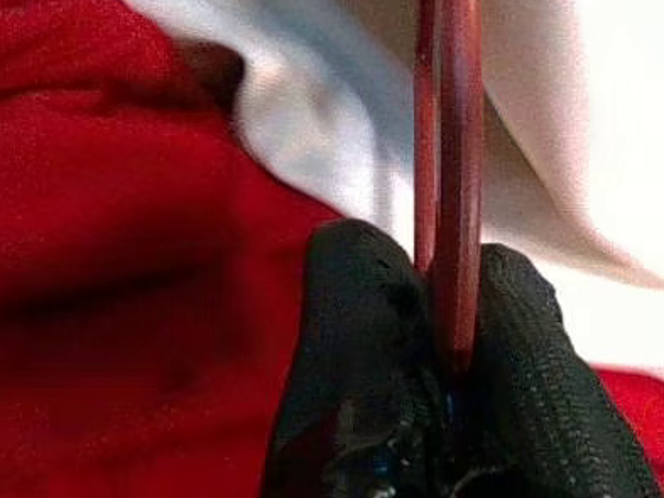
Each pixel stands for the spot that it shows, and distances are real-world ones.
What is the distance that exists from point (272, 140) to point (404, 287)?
6.9cm

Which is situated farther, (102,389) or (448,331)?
(102,389)

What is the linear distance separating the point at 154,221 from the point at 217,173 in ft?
0.052

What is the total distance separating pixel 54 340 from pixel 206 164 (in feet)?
0.131

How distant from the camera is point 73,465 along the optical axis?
4.19 inches

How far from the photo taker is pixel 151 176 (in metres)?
0.120

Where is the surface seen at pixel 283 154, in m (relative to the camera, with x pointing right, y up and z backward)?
(-0.010, 0.019, -0.140)

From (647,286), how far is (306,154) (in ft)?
0.375

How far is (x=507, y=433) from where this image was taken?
0.062 m

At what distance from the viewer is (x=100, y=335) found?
0.114 m

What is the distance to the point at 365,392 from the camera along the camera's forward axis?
6.4cm

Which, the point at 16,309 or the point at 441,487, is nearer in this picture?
the point at 441,487

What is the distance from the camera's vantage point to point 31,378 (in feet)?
0.351

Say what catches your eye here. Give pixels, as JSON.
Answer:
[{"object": "hanger", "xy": [453, 63]}, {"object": "white shirt", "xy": [627, 113]}]

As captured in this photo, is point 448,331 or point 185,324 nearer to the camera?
point 448,331

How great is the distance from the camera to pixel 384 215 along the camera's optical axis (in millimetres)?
149

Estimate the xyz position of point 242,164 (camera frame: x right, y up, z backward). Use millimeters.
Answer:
(-17, 17, -134)

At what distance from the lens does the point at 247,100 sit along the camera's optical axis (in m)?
0.139
